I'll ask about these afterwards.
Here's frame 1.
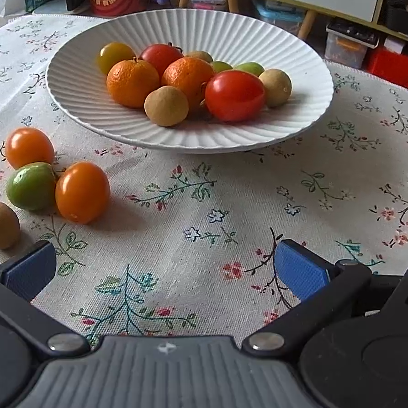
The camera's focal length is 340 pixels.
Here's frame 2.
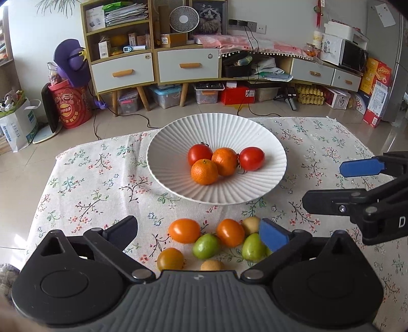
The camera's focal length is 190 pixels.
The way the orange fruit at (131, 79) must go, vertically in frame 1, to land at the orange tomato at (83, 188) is down.
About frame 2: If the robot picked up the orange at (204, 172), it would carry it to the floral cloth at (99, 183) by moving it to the left in the frame.
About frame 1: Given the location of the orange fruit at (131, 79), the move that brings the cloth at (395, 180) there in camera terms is 19.1 centimeters left, 6.7 centimeters up and 0.8 centimeters forward.
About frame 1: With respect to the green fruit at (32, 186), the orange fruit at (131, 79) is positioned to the right in the frame.
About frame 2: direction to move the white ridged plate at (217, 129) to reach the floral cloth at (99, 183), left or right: left
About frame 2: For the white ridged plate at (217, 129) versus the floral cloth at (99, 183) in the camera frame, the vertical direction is up.
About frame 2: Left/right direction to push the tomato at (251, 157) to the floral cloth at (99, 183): left.
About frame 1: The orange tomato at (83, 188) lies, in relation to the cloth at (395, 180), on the left side of it in the image.
